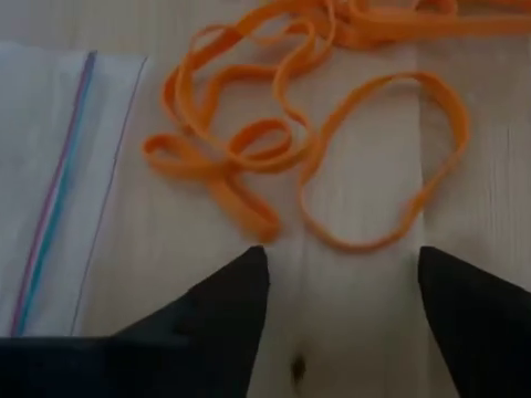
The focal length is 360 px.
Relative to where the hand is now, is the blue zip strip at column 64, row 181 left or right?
left

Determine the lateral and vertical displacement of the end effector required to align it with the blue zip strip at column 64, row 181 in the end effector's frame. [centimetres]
left 9.0 centimetres, up 2.3 centimetres

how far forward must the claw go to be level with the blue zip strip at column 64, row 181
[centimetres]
approximately 1.2 centimetres

